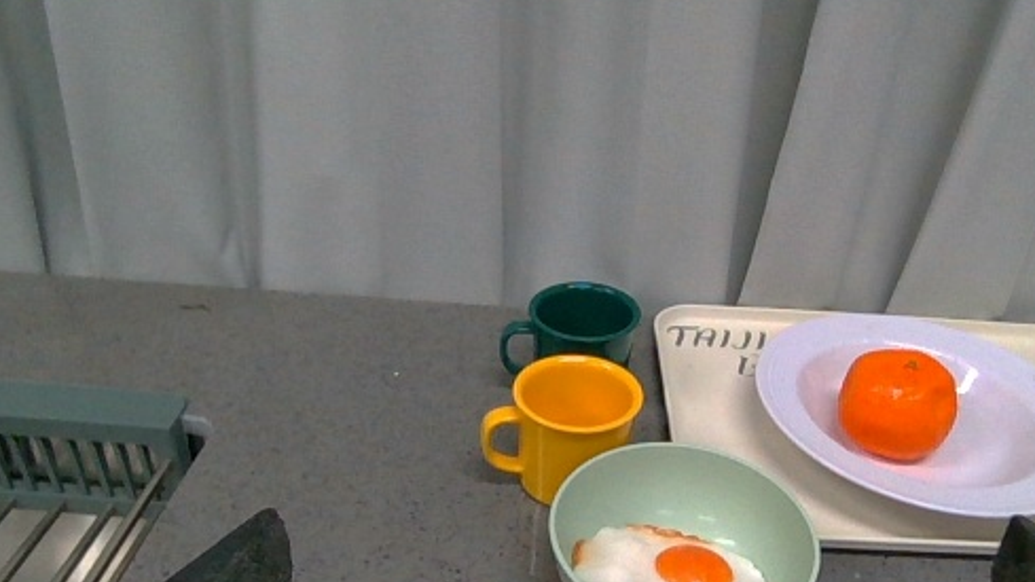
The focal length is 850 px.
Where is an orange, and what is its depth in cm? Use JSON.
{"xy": [898, 403], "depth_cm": 53.8}
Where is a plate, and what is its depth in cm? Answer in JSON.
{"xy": [1014, 462], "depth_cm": 57.7}
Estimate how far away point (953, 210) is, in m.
0.66
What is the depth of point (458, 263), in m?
0.71
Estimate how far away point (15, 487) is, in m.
0.60
